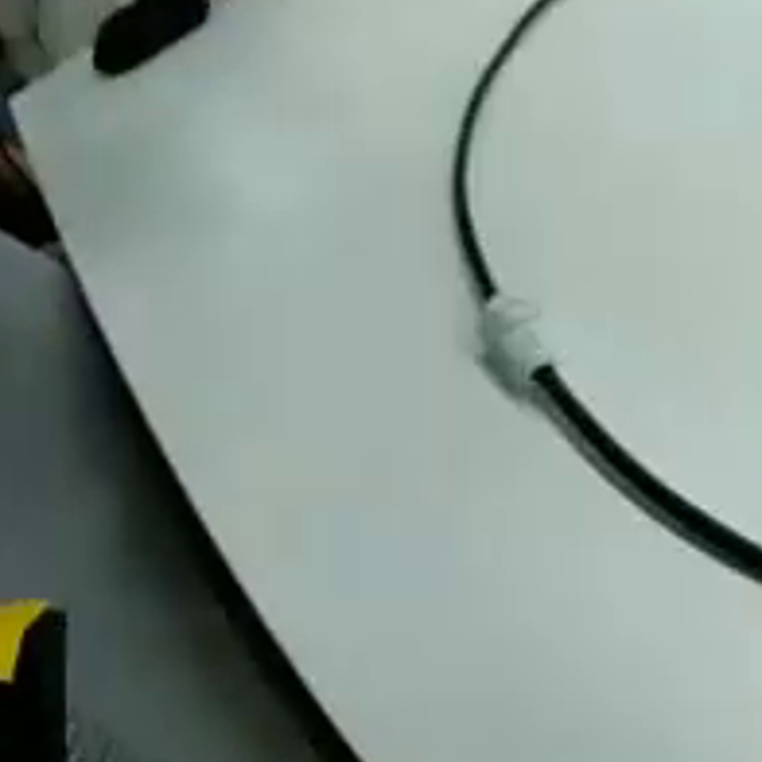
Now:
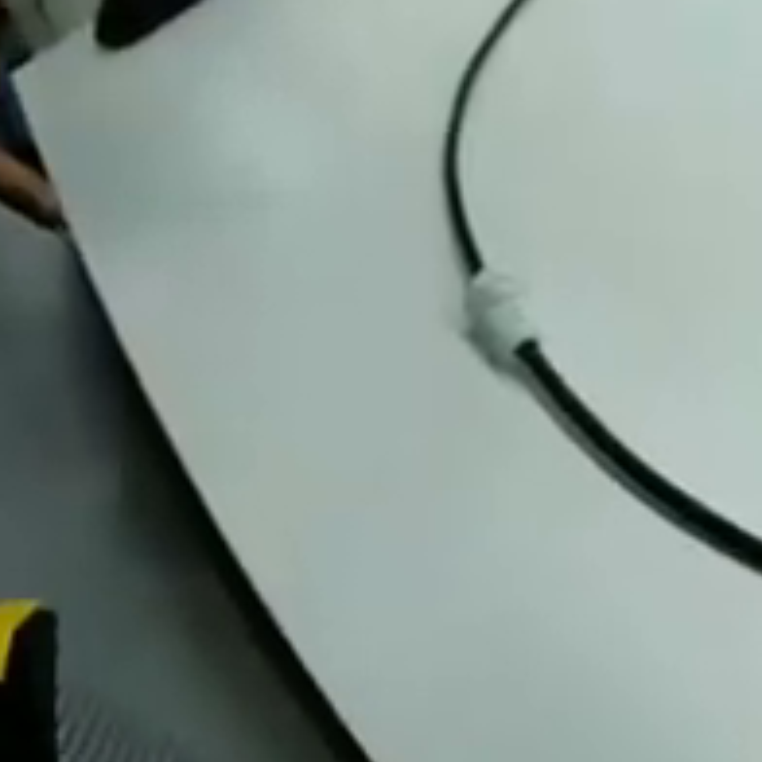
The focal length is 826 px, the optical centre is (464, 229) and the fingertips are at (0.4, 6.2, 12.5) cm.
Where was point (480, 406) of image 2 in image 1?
[493, 430]
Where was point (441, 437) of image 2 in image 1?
[449, 460]
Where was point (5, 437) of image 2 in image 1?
[2, 462]
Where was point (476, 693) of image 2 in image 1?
[487, 720]
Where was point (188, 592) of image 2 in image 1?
[188, 620]
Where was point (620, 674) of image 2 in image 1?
[634, 694]
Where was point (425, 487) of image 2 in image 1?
[437, 514]
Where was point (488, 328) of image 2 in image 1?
[503, 353]
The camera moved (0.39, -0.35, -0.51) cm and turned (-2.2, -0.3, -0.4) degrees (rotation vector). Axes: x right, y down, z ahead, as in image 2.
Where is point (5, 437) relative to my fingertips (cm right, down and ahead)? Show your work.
In image 1: (2, 462)
Lens distortion: too large to triangulate
Depth: about 27.3 cm
Right of the camera: about -17.5 cm
Down from the camera: about 7.9 cm
Offset = (right, down, depth) - fingertips = (-17.5, 7.9, 27.3) - (0.4, 6.2, 12.5) = (-17.9, 1.7, 14.8) cm
Between the fingers? no
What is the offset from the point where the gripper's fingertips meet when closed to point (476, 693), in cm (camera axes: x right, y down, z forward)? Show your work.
In image 1: (487, 720)
Lens distortion: too large to triangulate
Depth: about 20.0 cm
Right of the camera: about 0.3 cm
Down from the camera: about 12.7 cm
Offset = (right, down, depth) - fingertips = (0.3, 12.7, 20.0) - (0.4, 6.2, 12.5) = (-0.1, 6.5, 7.5) cm
Between the fingers? no
